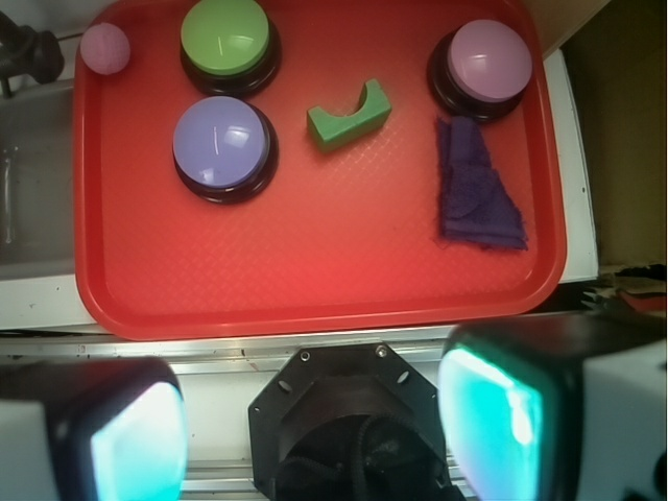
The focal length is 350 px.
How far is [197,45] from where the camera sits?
0.280m

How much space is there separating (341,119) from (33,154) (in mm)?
301

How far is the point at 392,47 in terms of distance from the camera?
318 mm

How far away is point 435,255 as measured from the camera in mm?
308

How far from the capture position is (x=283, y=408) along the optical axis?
274 mm

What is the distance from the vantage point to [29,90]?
1.026 feet

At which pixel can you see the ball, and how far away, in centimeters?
[105,49], 27.2 centimeters

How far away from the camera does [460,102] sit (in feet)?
0.994

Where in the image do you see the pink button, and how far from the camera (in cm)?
(487,65), 28.8 cm

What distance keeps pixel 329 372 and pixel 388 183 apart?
0.566ft

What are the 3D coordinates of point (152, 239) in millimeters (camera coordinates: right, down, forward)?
(-148, -14, 306)

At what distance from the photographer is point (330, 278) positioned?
30.7 cm

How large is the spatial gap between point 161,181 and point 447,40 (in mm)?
290

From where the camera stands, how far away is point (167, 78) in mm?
312

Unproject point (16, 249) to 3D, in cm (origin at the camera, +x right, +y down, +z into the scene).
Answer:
(-29.1, -0.5, 30.9)

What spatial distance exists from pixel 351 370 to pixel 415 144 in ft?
0.683
